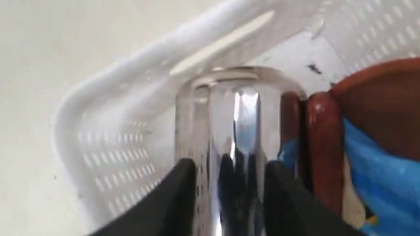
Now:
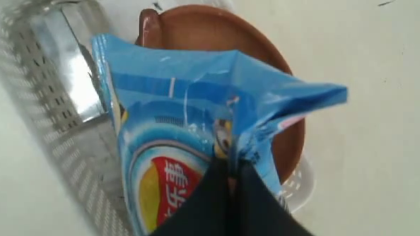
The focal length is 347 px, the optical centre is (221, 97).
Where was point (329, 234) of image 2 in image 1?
out of view
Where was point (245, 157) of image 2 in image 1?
moved
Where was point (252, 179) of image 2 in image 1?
on the gripper
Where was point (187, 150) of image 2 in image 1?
out of view
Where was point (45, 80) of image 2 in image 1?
hidden
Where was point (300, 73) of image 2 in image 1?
out of view
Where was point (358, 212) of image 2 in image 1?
out of view
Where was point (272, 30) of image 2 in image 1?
out of view
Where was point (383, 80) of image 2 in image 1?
out of view
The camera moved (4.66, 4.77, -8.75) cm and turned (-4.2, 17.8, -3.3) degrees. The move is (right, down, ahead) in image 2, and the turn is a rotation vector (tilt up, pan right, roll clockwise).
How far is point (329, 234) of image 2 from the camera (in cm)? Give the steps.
Match in image 1: out of view, so can't triangulate
Depth by eye ≈ 36.8 cm
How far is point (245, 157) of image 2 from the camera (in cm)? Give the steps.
Match in image 1: it moved, so can't triangulate
Depth by eye ≈ 11.6 cm
